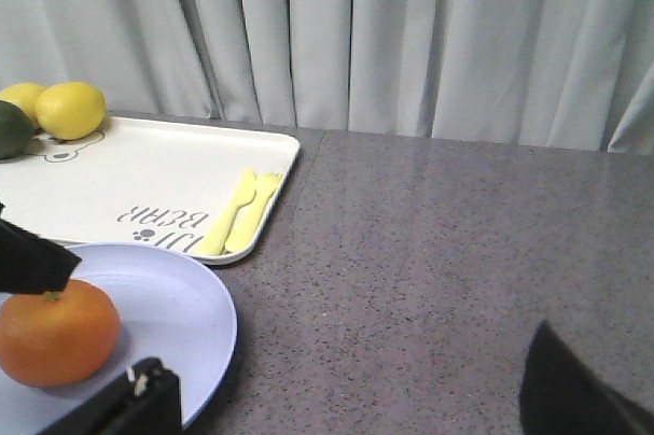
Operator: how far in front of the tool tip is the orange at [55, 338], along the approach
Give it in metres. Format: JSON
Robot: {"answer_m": 0.187}
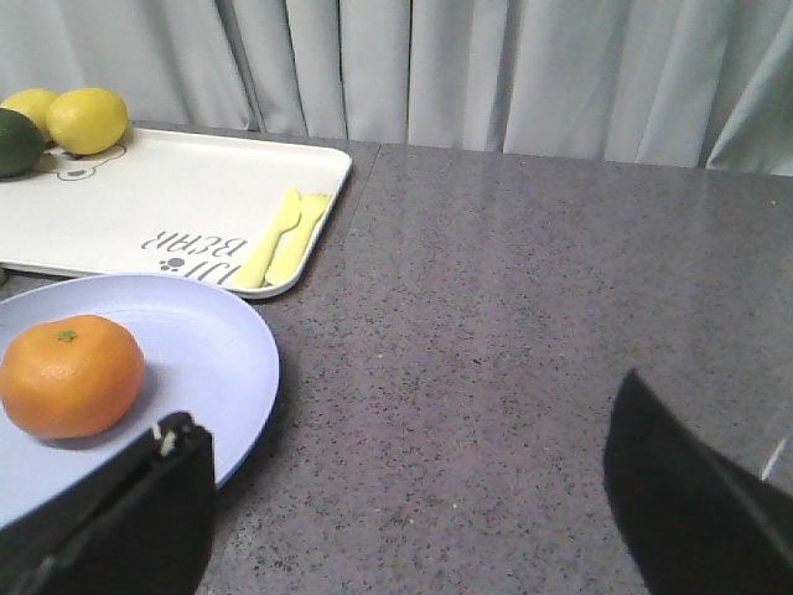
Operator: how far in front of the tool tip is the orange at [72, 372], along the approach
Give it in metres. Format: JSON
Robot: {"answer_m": 0.190}
